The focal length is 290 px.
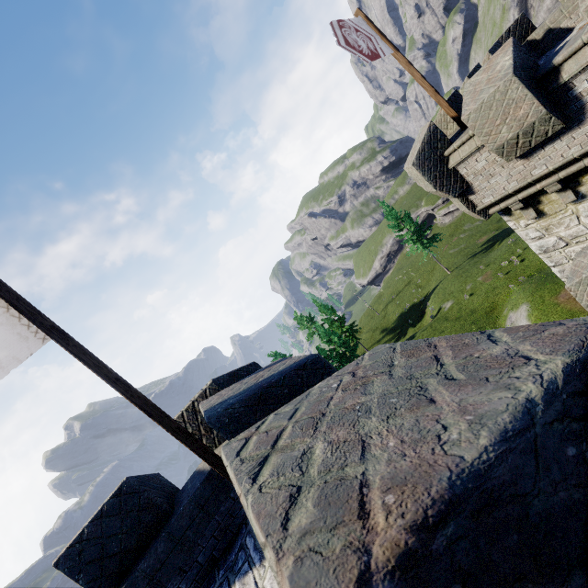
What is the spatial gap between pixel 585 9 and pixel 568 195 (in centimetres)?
447

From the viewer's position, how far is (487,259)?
38.3m

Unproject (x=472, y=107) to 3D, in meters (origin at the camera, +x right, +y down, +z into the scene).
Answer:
(4.53, -4.74, 7.45)

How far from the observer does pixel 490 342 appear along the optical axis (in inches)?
49.4

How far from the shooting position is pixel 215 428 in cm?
276

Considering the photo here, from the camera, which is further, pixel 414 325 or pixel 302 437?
pixel 414 325

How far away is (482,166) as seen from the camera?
8727mm

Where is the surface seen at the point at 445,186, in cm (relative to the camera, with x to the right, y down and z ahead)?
(485, -344, 944)

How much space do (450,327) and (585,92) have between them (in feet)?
96.5

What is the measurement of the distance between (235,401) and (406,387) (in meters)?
2.06

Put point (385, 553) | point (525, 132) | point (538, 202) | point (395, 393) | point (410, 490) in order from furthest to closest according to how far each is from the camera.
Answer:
point (538, 202) → point (525, 132) → point (395, 393) → point (410, 490) → point (385, 553)

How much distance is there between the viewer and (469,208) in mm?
9727

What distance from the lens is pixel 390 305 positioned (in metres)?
56.6

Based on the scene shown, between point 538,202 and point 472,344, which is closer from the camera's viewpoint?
point 472,344

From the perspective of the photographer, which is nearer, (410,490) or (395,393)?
(410,490)

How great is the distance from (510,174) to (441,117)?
12.0 feet

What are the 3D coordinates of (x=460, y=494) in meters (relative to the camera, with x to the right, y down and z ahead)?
(0.36, 0.43, 0.63)

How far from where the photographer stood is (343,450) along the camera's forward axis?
982 mm

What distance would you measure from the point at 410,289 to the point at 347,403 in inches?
2265

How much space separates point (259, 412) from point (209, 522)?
3.31 metres

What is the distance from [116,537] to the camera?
454 cm

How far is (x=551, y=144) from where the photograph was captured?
7.43 meters

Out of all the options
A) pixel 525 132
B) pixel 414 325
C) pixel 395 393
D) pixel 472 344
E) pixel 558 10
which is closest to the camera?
pixel 395 393
